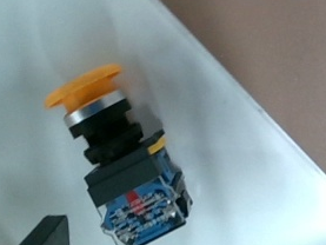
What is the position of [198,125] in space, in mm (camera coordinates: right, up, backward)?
(19, -1, -239)

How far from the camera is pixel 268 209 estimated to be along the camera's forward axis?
0.236m

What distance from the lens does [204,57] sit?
0.772ft

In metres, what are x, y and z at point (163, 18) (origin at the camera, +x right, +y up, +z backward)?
(0.000, 0.055, -0.237)

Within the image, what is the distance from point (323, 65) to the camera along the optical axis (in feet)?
1.353

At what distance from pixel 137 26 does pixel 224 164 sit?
8.5 centimetres

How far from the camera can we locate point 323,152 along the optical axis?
422 millimetres

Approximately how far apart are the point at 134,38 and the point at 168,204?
8.7 centimetres

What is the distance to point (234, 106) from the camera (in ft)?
0.766

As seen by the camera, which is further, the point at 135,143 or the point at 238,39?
the point at 238,39

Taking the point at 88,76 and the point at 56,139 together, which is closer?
the point at 88,76

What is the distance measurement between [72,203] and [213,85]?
0.323 feet

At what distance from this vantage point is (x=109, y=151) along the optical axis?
8.64 inches

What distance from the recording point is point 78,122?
220mm

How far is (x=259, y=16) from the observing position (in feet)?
1.380

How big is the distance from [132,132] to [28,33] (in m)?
0.084

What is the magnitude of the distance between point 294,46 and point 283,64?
20 mm

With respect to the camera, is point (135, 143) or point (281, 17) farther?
point (281, 17)

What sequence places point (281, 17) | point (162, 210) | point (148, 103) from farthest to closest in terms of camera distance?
point (281, 17), point (148, 103), point (162, 210)

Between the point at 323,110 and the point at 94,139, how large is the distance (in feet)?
0.874

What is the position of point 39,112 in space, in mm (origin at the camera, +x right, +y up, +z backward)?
(-65, 6, -258)

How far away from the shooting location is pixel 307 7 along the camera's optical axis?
1.343 feet

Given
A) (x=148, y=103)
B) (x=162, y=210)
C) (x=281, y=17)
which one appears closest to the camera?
(x=162, y=210)
